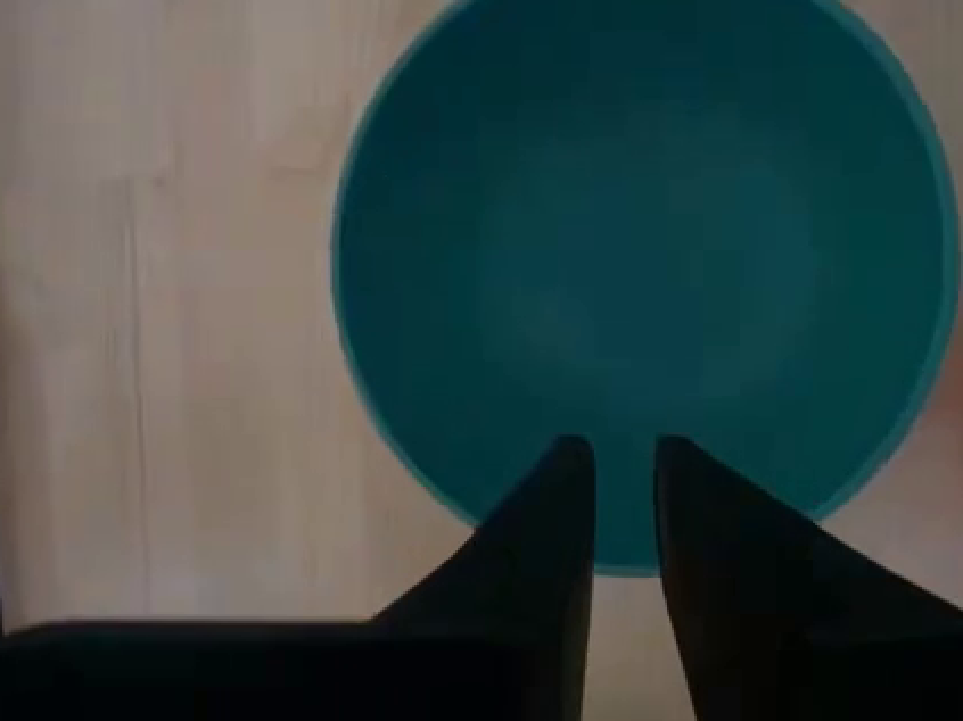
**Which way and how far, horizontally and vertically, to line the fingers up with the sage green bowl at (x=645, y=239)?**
right by 15 mm; up by 6 mm

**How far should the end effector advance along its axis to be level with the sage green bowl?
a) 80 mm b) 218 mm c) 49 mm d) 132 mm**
d) 132 mm

